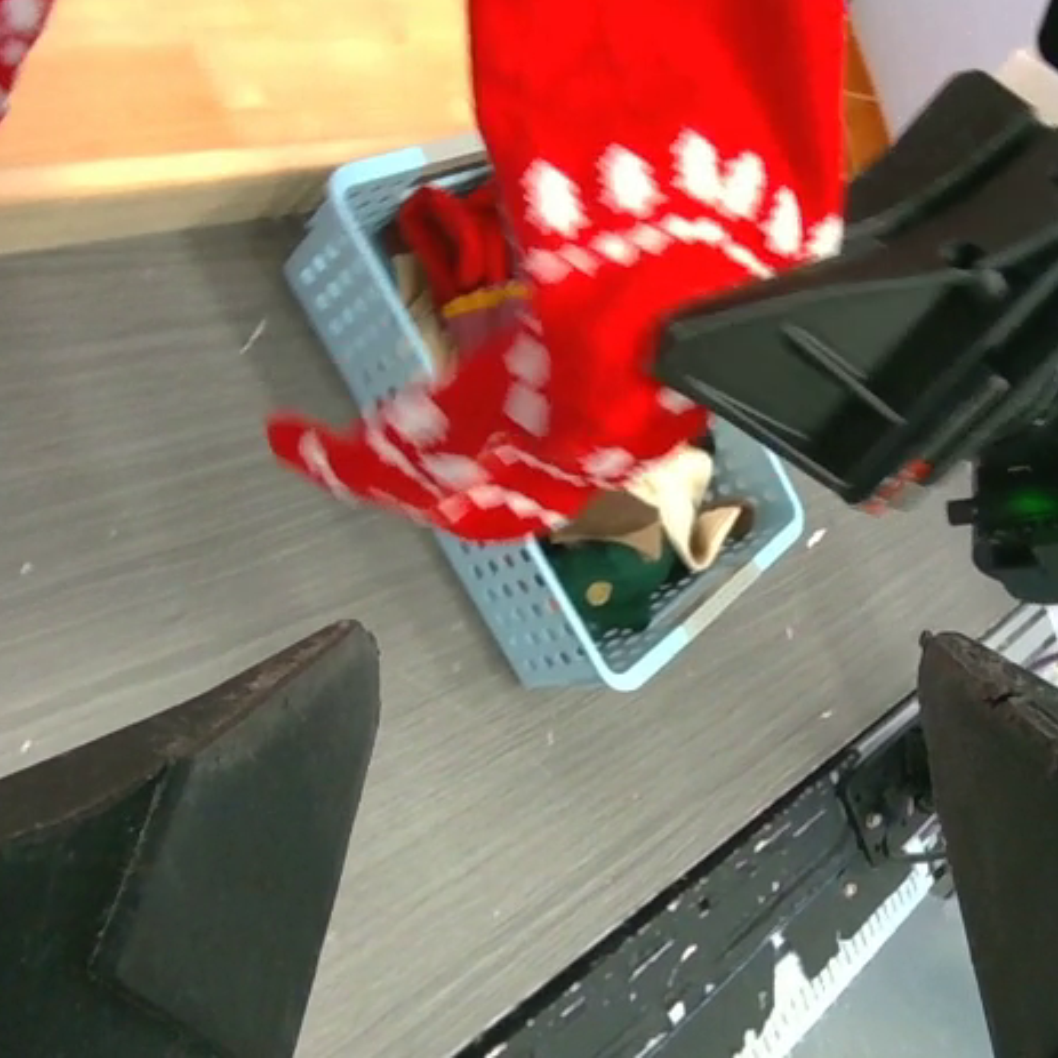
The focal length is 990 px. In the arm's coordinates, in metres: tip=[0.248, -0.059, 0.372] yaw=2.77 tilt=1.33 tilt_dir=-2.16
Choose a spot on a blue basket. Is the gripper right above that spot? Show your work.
Blue basket: at (341, 270)
Going straight down, the gripper lands at: (76, 803)
Error right in the picture ≈ 0.056 m
Error up in the picture ≈ 0.254 m
Picture right, in the arm's axes = (cos(yaw), sin(yaw)) = (cos(2.77), sin(2.77)) = (-0.932, 0.363)
Picture up, in the arm's axes = (-sin(yaw), cos(yaw)) = (-0.363, -0.932)
Move = error right × picture right + error up × picture up = 0.056 × (-0.932, 0.363) + 0.254 × (-0.363, -0.932) = (-0.144, -0.216) m
New position = tip + move = (0.248, -0.059) + (-0.144, -0.216) = (0.104, -0.275) m
Length of the move = √((-0.144)² + (-0.216)²) = 0.260 m
Lined up (within 0.02 m)? 0.260 ≥ 0.02, so no
